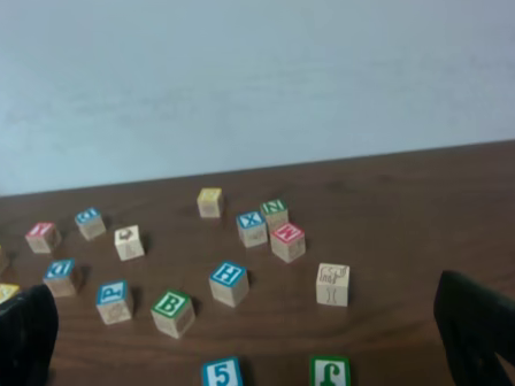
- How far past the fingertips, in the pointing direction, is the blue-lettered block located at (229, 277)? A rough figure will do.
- I'd say 24 centimeters.
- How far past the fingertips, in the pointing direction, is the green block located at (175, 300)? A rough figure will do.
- I'd say 22 centimeters.
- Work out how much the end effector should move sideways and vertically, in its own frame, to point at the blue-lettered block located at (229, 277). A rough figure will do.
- Move the gripper 1 centimeter left and 19 centimeters down.
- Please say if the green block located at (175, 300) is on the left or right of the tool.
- That's left.
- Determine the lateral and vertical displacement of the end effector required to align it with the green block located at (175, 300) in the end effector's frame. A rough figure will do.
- Aligning the claw with the green block located at (175, 300) in the end effector's frame takes 6 centimeters left and 20 centimeters down.
